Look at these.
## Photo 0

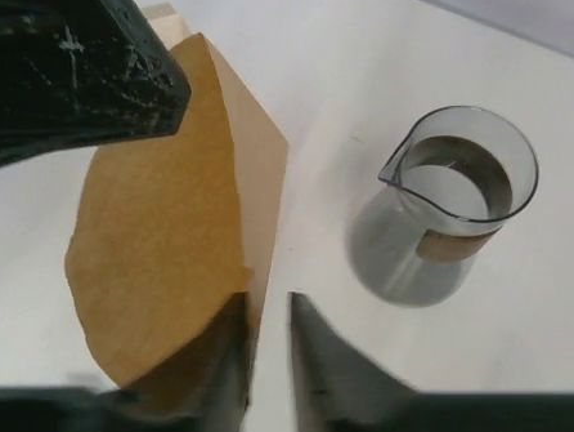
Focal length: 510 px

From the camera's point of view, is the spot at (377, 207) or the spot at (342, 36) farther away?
spot at (342, 36)
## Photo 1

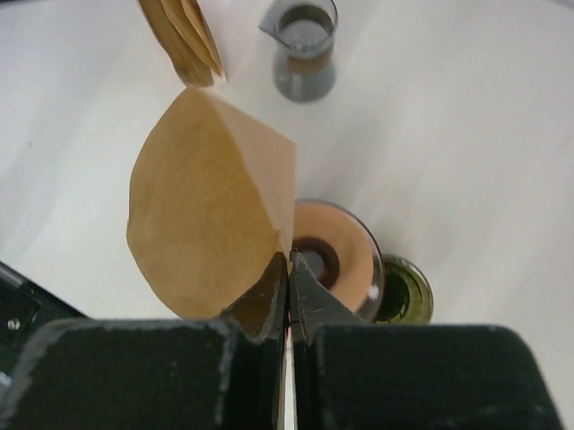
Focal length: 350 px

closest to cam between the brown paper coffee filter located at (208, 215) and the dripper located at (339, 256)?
brown paper coffee filter
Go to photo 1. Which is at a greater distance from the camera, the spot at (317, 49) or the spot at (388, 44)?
spot at (388, 44)
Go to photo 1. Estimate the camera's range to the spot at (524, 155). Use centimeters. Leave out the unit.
46.6
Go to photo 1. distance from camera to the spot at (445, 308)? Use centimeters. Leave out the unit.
46.1
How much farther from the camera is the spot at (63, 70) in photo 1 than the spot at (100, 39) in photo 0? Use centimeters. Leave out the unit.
43.3
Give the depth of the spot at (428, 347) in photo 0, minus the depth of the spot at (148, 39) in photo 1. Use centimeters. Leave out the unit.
-15.6
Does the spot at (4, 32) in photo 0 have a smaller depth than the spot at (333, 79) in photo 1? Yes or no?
Yes
